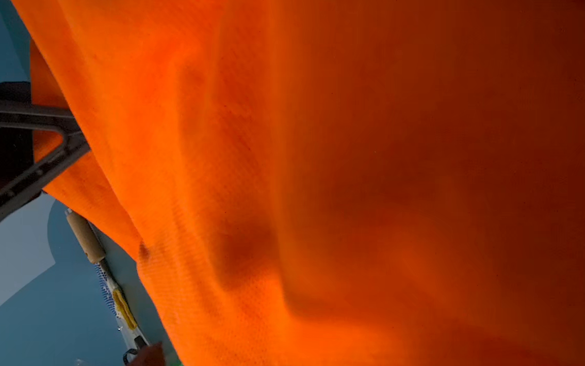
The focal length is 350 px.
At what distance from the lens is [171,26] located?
96 millimetres

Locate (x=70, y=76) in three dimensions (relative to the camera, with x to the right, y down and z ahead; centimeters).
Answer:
(-9.7, -4.4, 14.8)

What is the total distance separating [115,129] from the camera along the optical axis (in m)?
0.13

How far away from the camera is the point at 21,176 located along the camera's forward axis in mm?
159

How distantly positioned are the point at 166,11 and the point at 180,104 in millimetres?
24

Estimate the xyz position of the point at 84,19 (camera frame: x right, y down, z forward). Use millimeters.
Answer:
(-73, -54, 120)

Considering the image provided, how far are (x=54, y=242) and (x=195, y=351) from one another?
2.179 feet

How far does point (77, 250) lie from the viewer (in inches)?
26.68

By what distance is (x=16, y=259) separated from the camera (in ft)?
2.04

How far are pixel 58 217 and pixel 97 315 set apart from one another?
0.771 feet

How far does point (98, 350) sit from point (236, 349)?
0.83 metres

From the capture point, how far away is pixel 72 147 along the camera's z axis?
0.17 meters

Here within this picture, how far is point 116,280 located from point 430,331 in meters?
0.51

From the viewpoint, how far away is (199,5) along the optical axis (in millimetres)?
90

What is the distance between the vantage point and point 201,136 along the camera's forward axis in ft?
0.32

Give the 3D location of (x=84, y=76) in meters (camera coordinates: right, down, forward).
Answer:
(-0.088, -0.043, 0.145)

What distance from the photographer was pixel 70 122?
16.6 cm
